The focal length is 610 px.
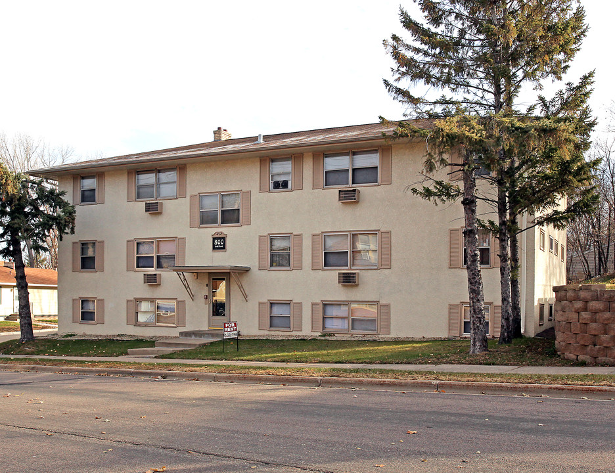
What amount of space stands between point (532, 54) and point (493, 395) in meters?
9.56

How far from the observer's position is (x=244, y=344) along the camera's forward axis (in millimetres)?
20688

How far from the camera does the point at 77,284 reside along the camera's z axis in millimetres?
26500

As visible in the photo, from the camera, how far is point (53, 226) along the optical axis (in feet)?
84.1

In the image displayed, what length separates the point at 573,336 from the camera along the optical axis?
13.5 m

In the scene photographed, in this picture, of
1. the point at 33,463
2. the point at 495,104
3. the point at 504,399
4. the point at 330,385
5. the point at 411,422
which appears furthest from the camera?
the point at 495,104

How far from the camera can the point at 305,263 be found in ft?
74.5

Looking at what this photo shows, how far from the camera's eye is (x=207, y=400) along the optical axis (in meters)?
10.6

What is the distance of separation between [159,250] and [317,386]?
565 inches

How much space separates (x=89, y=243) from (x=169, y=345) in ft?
23.7

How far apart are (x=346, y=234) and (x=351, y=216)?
0.70 meters

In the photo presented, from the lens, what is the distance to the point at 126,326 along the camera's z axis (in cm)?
2538

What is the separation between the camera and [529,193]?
16.4m

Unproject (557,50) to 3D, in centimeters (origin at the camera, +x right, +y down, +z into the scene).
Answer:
(644, -478, 1568)

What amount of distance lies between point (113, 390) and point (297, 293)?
36.4ft

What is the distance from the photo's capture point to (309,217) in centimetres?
2266

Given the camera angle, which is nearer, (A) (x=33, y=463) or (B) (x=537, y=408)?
(A) (x=33, y=463)

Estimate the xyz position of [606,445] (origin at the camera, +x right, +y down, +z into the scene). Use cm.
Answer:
(325, 228, 664)

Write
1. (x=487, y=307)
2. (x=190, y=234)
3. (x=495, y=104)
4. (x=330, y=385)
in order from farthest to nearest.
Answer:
(x=190, y=234) > (x=487, y=307) > (x=495, y=104) > (x=330, y=385)

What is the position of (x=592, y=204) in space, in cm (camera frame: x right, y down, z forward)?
(761, -85, 1627)

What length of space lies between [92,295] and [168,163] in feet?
21.9

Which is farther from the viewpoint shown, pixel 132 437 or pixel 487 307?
pixel 487 307

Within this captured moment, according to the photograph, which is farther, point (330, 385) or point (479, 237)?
point (479, 237)
